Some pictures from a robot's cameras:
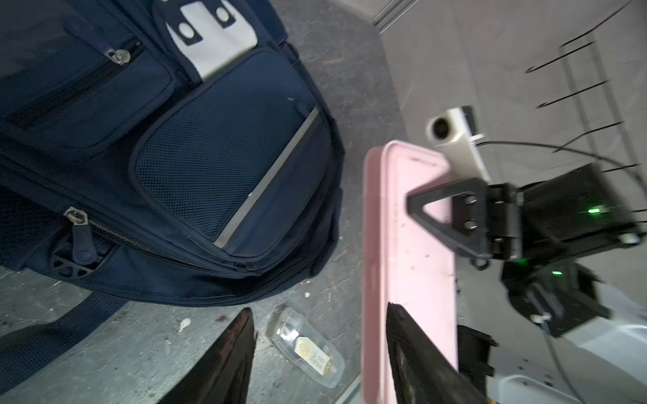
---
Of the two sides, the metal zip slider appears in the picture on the left.
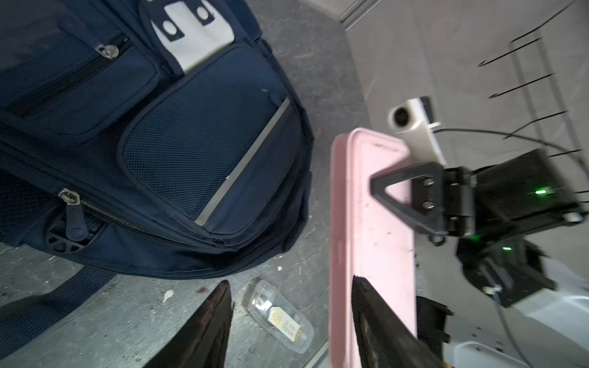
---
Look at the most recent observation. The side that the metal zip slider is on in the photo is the left.
